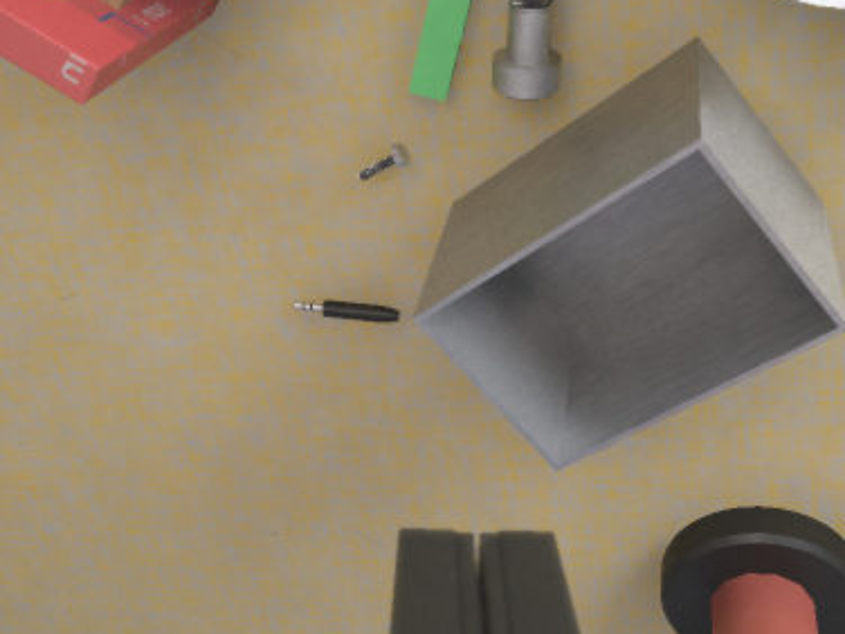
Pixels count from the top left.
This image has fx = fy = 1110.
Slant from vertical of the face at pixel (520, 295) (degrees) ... 1
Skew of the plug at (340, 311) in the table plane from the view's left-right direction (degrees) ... 0
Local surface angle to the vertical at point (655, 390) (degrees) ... 0
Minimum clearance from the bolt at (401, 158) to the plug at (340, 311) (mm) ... 62
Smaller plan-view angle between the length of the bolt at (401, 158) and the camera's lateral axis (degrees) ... 35
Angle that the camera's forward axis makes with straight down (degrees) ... 36
